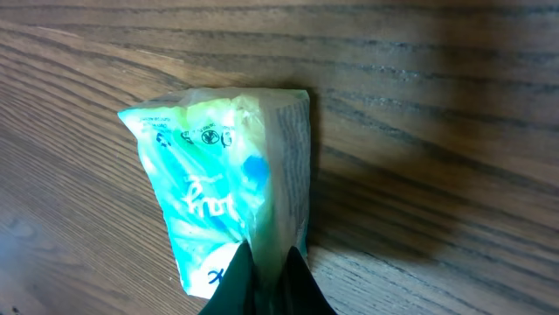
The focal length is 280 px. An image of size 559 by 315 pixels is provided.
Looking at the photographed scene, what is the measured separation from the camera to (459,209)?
75mm

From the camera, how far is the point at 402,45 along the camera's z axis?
0.224 feet

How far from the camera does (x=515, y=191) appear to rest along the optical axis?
68mm

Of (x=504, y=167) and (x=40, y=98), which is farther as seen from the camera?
(x=40, y=98)

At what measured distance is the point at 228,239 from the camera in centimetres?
9.2

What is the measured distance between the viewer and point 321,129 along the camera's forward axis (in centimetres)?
8.6

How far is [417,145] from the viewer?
0.075 metres

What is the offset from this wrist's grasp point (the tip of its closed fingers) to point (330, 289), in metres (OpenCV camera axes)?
(0.020, 0.015, 0.011)

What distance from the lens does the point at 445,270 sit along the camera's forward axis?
83 millimetres

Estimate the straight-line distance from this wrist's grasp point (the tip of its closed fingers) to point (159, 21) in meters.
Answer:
0.092

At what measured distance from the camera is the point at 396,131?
76mm

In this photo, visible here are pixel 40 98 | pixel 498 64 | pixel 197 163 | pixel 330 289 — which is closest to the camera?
pixel 498 64

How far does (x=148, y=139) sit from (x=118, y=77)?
54mm

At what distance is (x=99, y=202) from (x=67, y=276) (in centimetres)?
12.2

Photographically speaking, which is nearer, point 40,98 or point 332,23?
point 332,23

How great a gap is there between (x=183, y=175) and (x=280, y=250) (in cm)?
3.7

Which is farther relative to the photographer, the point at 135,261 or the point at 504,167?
the point at 135,261

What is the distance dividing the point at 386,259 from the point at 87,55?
0.477 ft

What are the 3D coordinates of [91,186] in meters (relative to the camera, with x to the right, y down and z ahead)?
(-0.107, 0.018, 0.163)

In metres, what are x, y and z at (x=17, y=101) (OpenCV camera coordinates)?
(-0.156, -0.033, 0.168)

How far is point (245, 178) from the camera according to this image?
0.230 feet

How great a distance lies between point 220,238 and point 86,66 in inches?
4.00

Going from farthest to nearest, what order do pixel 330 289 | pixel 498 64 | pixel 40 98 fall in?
1. pixel 40 98
2. pixel 330 289
3. pixel 498 64

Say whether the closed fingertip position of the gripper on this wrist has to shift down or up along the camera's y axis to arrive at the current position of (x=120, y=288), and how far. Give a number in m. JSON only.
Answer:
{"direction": "down", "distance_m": 0.056}

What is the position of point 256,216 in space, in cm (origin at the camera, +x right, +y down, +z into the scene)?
(-0.5, 1.5, 7.2)

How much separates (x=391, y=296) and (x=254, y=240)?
0.182 ft

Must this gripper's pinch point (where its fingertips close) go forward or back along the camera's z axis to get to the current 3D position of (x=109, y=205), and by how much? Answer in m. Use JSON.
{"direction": "forward", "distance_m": 0.065}
